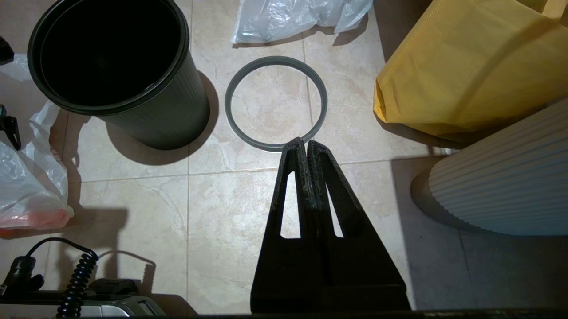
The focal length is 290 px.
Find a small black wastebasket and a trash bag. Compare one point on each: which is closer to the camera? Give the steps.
Small black wastebasket: pixel (113, 70), depth ≈ 62.3 cm
Trash bag: pixel (271, 19), depth ≈ 72.2 cm
Depths: 62.3 < 72.2
Closer: small black wastebasket
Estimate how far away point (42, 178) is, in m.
0.562
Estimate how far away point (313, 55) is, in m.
0.760
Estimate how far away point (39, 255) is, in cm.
62.4
